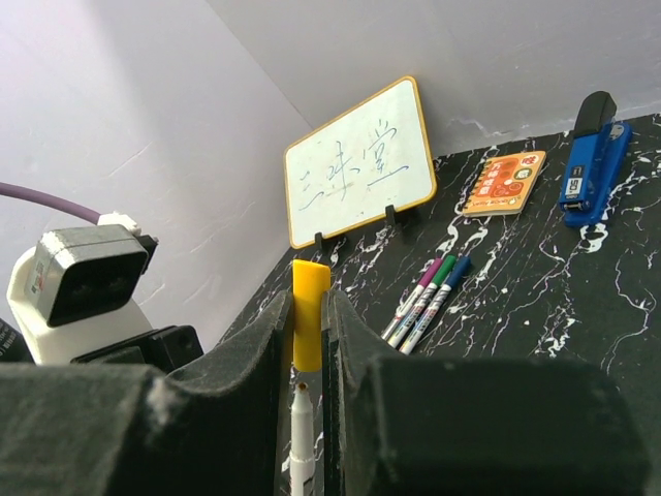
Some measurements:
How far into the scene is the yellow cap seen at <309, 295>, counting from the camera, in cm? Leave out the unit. 14.1
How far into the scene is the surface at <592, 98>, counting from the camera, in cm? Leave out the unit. 43.2
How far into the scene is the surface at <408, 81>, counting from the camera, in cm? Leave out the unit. 62.5
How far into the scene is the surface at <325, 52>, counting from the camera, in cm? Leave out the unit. 69.7
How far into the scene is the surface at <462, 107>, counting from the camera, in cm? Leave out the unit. 62.0
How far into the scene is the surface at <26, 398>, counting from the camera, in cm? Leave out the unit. 3.1
